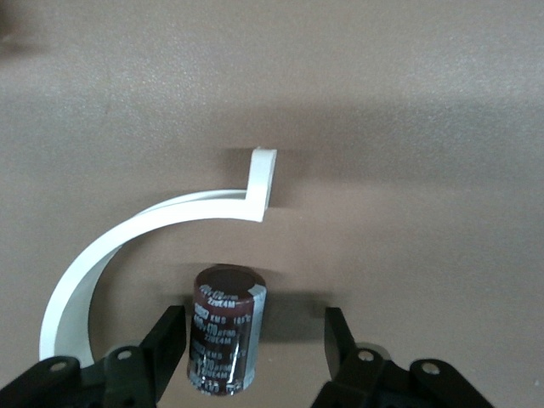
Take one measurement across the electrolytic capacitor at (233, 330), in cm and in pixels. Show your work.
True size ≈ 2.8 cm
Edges: (190, 327), (259, 333)
Size in pixels = sqrt((259 - 190)^2 + (333 - 327)^2) = 69 px
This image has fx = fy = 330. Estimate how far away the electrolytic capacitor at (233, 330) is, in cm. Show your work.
Depth = focal length * true size / size in pixels = 330 * 2.8 / 69 = 13.4 cm
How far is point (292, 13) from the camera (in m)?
0.122
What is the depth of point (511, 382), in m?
0.164
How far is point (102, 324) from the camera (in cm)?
16.1
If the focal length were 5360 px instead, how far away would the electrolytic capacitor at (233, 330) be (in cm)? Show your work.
Depth = focal length * true size / size in pixels = 5360 * 2.8 / 69 = 217.5 cm
